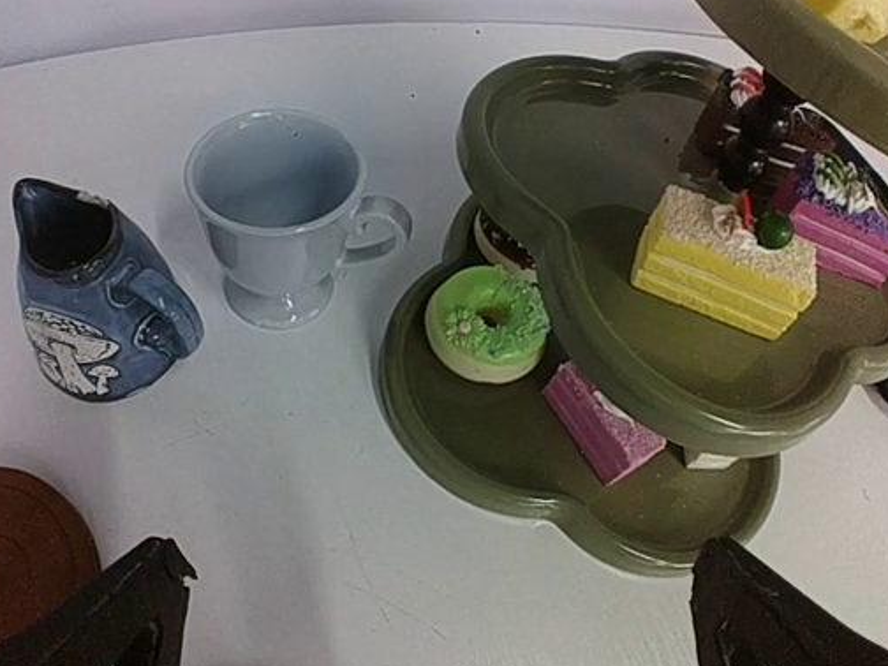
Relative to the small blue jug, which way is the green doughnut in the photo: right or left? right
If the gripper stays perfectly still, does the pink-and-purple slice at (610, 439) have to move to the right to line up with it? no
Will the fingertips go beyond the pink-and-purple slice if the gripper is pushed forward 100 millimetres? no
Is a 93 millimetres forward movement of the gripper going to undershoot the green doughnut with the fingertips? yes
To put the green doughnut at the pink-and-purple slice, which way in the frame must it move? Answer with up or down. down
